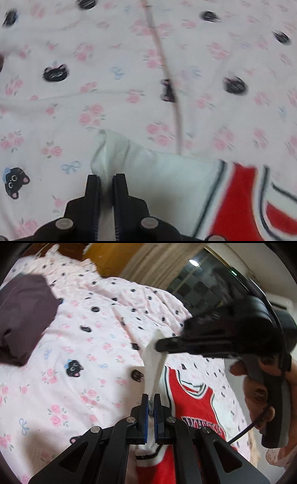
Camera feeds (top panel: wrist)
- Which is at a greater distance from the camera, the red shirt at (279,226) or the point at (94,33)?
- The point at (94,33)
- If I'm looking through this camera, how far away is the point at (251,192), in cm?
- 18.9 centimeters
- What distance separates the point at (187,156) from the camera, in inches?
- 8.1 inches
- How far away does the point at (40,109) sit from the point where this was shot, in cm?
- 22.7 centimeters
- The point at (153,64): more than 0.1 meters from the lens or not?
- Yes
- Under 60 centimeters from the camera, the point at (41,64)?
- Yes
